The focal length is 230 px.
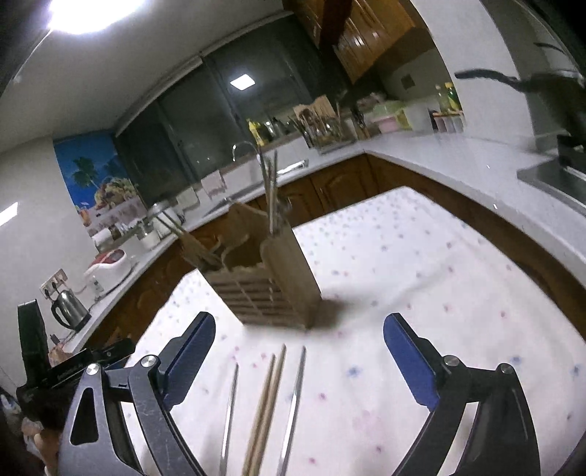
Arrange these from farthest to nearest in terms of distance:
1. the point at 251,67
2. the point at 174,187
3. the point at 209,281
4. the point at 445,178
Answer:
1. the point at 174,187
2. the point at 251,67
3. the point at 445,178
4. the point at 209,281

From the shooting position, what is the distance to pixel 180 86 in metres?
1.56

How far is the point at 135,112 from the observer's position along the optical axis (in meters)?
1.59

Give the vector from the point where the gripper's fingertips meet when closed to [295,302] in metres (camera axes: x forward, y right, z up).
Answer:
(0.155, -0.004, -0.029)

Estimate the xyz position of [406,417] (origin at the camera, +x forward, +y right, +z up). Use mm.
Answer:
(144, 97, -149)

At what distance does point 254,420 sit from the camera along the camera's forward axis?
201 mm

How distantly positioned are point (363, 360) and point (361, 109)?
180.4 cm

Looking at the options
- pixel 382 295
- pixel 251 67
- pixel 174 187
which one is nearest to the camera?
pixel 382 295

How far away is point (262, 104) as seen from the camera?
1.67 metres

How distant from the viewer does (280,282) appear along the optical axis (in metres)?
0.27

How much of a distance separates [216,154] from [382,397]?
86.02 inches

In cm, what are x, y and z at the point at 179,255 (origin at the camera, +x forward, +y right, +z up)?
(150.5, -87.3, -3.3)

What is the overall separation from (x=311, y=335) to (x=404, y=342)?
0.716 feet

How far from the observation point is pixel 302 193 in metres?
1.31

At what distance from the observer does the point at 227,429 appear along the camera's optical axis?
0.652ft

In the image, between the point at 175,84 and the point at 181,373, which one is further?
the point at 175,84

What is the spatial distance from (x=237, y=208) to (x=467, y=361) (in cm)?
34.2

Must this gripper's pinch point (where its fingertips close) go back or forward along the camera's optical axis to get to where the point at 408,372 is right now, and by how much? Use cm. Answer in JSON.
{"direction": "back", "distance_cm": 5.2}

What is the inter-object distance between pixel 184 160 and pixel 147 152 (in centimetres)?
51.2

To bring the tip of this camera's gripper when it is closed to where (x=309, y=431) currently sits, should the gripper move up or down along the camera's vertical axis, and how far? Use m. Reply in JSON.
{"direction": "down", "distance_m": 0.142}

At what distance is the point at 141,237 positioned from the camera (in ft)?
4.88

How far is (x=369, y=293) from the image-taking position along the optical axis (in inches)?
12.00

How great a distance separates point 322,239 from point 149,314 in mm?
1151

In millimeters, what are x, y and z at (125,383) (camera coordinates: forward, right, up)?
(54, -64, -49)

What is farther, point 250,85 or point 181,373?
point 250,85

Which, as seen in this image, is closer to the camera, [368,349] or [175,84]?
[368,349]

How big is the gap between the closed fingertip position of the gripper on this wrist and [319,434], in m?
0.15
